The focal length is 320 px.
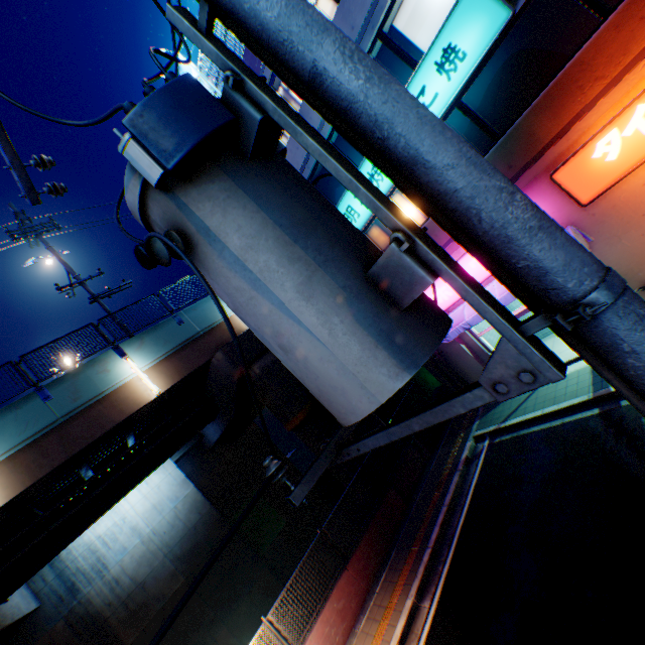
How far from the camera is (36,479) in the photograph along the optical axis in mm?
9547

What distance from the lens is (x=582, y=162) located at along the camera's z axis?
7.97 m

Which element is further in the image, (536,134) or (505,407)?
(505,407)

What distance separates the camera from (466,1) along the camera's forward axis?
7.61m

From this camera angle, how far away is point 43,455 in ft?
32.4

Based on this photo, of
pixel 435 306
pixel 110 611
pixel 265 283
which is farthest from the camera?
pixel 110 611

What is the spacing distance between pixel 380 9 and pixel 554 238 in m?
11.3

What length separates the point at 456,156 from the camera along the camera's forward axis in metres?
1.02

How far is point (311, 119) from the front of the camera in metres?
11.3

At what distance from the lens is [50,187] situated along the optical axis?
3316 mm

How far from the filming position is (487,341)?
12.6 meters

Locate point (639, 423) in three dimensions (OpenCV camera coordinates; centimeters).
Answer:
(726, 232, 739)

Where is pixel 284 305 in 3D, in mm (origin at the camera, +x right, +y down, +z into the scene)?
(-167, -73, 1421)

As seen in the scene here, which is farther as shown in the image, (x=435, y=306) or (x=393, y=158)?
(x=435, y=306)

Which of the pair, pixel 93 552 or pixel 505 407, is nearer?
pixel 505 407

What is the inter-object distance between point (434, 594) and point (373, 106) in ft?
34.9

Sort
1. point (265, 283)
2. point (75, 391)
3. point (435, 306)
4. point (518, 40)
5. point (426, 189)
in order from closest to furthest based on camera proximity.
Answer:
point (426, 189), point (265, 283), point (435, 306), point (518, 40), point (75, 391)

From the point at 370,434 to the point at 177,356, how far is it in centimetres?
1272

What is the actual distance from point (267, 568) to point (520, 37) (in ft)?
80.4

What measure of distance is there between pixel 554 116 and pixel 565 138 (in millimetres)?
593

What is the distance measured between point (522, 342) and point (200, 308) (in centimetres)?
1493

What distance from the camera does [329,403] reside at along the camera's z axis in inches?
60.9

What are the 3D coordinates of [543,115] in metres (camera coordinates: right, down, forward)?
(5.40, -5.05, 7.87)
